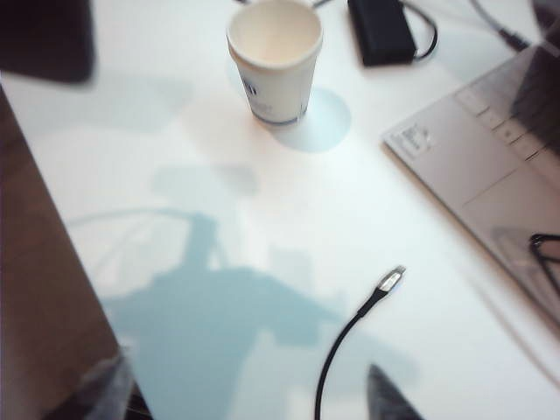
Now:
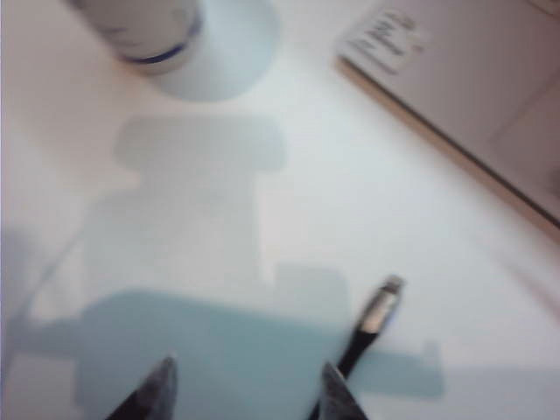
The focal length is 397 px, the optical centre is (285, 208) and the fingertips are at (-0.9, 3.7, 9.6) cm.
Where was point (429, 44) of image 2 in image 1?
[435, 146]
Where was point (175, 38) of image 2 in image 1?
[294, 115]
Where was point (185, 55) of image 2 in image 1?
[295, 124]
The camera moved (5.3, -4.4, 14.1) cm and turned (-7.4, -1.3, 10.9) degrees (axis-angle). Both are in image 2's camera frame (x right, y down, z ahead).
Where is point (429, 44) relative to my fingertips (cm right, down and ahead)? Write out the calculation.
In image 1: (435, 146)
Lens distortion: small, but the parallax is too slight for a reliable depth
Estimated depth ≈ 20.5 cm
Right of the camera = (x - centre x) × depth / focal length = (429 - 285) × 20.5 / 397 = 7.4 cm
Down from the camera = (y - centre y) × depth / focal length = (44 - 208) × 20.5 / 397 = -8.5 cm
Offset = (right, down, depth) - fingertips = (7.4, -8.5, 20.5) - (-0.9, 3.7, 9.6) = (8.3, -12.2, 10.9) cm
Would the fingertips close on that exact spot? no
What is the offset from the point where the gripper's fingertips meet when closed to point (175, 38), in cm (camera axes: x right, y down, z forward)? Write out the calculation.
In image 1: (294, 115)
Lens distortion: small
With the camera's turn undone = (294, 115) rotated by (7.4, 1.3, -10.9) degrees = (280, 58)
Parallax in x = 280 - 175 = 105 px
Pixels from centre = 280 - 285 = -5 px
Depth = (focal length × move right - pixels from centre × move ahead) / parallax = (397 × 5.3 - (-5) × 14.1) / 105 = (2104.1 - (-70.5)) / 105 = 2174.6 / 105 = 20.7 cm
Right of the camera = (x - centre x) × depth / focal length = (175 - 285) × 20.7 / 397 = -5.7 cm
Down from the camera = (y - centre y) × depth / focal length = (38 - 208) × 20.7 / 397 = -8.9 cm
Offset = (right, down, depth) - fingertips = (-5.7, -8.9, 20.7) - (-0.9, 3.7, 9.6) = (-4.8, -12.6, 11.1) cm
Would the fingertips close on that exact spot? no
